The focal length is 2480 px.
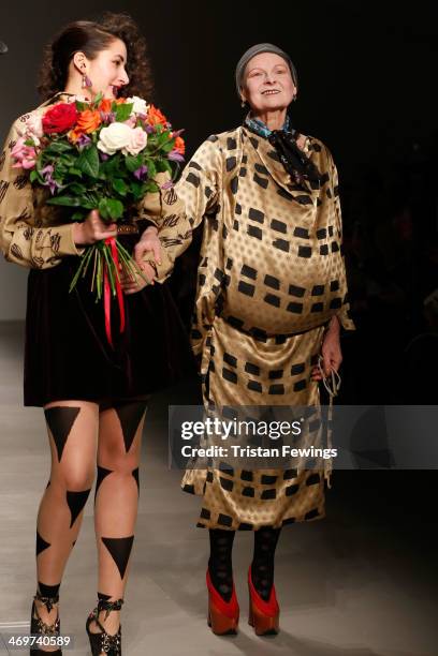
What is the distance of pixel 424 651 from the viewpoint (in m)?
5.46

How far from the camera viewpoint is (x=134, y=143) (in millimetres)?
4578

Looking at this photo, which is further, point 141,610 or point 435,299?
point 435,299

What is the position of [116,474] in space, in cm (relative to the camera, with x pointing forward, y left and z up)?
(513, 21, -30)

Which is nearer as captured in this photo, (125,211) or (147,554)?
(125,211)

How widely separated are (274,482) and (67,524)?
98cm

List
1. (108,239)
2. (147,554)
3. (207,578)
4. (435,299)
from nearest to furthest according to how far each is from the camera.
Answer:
(108,239), (207,578), (147,554), (435,299)

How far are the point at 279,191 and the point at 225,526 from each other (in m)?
0.80

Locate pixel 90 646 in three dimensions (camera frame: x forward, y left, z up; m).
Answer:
(5.29, 0.27, -0.68)

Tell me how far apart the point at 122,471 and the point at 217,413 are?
754 millimetres

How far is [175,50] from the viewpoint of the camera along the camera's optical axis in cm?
1947

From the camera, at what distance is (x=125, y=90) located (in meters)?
5.14

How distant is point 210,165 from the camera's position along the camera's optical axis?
5590 mm

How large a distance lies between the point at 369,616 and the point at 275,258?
2.98ft

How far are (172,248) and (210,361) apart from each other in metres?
0.73

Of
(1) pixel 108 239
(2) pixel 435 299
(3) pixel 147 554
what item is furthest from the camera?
(2) pixel 435 299

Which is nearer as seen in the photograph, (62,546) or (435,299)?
(62,546)

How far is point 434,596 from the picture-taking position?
20.3ft

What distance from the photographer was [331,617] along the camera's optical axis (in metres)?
5.87

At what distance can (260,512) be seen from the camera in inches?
230

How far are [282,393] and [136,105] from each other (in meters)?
1.27

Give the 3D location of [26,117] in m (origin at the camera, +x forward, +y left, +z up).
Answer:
(4.82, 0.37, 0.41)

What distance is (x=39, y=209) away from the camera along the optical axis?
491cm
